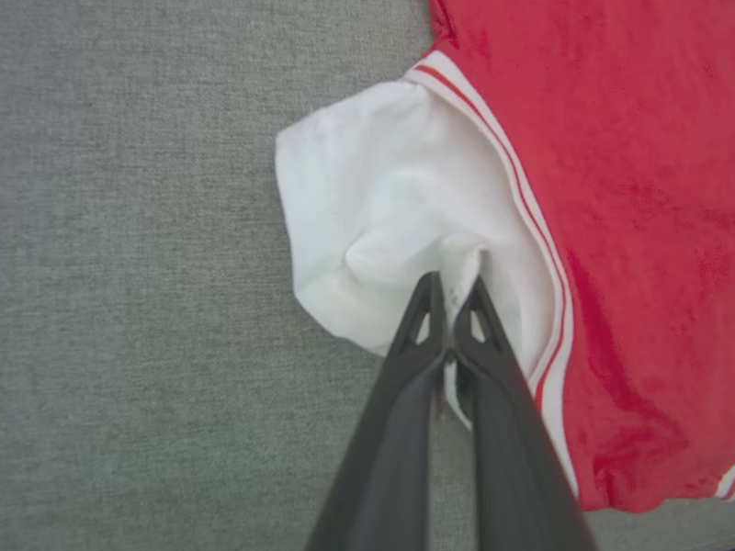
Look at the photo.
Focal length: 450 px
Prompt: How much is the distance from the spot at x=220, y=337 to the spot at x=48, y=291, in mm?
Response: 51mm.

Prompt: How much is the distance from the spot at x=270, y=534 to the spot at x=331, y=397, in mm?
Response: 47mm.

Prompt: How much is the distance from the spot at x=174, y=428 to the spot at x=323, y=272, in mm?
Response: 66mm.

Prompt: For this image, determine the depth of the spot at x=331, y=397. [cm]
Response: 15cm.

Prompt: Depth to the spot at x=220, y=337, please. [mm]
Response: 149mm.

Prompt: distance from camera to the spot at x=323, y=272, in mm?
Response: 142mm.

